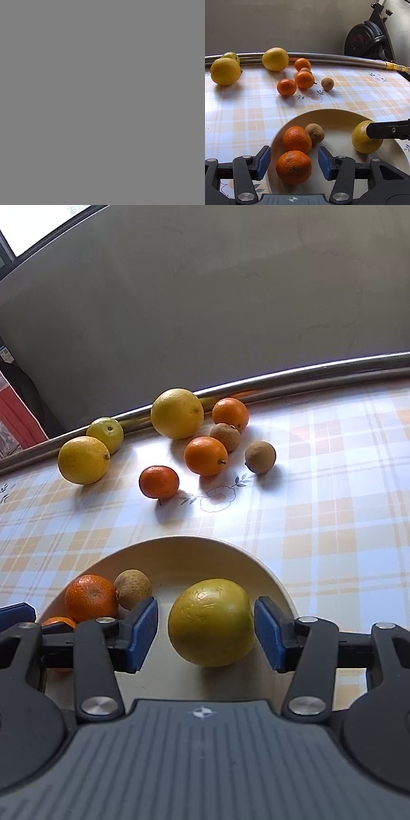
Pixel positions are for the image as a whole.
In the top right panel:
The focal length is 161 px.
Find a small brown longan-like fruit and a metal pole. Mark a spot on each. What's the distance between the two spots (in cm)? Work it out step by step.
Small brown longan-like fruit: pixel (315, 133), depth ≈ 21.0 cm
Metal pole: pixel (339, 59), depth ≈ 43.7 cm
Gap across the image ≈ 20.9 cm
Depth gap = 43.7 - 21.0 = 22.7 cm
Distance = √(gap across the image² + depth gap²) = √(20.9² + 22.7²) = 30.9 cm
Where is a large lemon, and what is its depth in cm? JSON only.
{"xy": [226, 72], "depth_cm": 27.8}
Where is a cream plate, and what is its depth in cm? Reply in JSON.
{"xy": [402, 155], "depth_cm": 19.2}
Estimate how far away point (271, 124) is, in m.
0.246
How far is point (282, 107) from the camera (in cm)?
27.8
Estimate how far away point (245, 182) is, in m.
0.072
